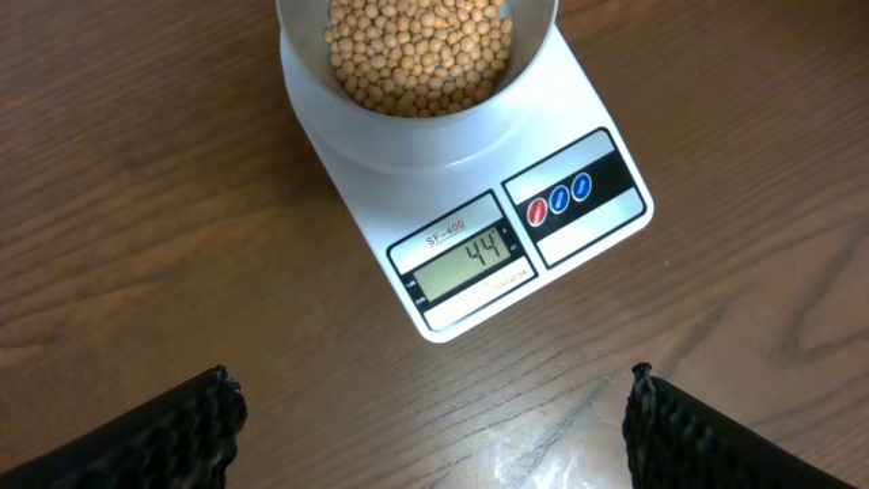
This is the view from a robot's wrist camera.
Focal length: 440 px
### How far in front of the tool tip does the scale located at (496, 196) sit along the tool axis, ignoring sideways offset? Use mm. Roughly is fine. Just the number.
160

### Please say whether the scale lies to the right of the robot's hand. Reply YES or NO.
YES

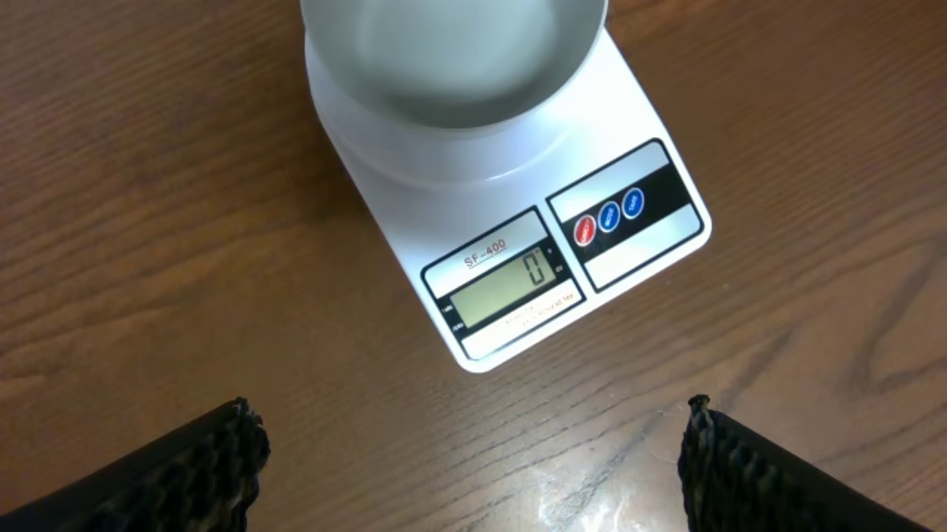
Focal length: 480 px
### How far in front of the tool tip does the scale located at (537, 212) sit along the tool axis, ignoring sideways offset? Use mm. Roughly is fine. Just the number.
159

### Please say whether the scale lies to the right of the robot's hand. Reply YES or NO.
YES

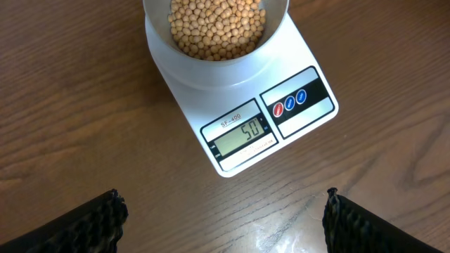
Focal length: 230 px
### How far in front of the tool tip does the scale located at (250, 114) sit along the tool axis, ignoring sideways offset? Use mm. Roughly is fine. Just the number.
153

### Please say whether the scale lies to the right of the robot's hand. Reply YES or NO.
YES

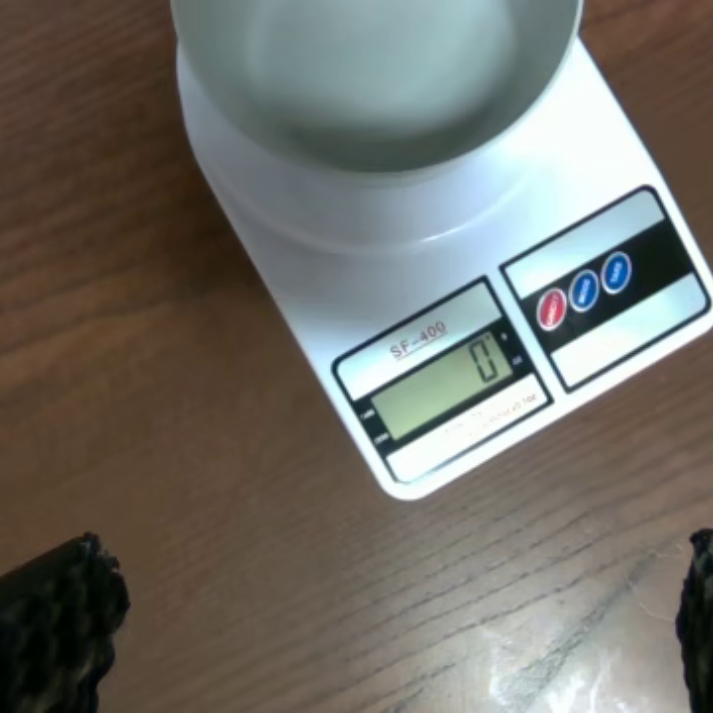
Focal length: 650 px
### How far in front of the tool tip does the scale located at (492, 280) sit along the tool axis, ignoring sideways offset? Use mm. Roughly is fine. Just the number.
160

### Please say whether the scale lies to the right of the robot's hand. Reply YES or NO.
YES

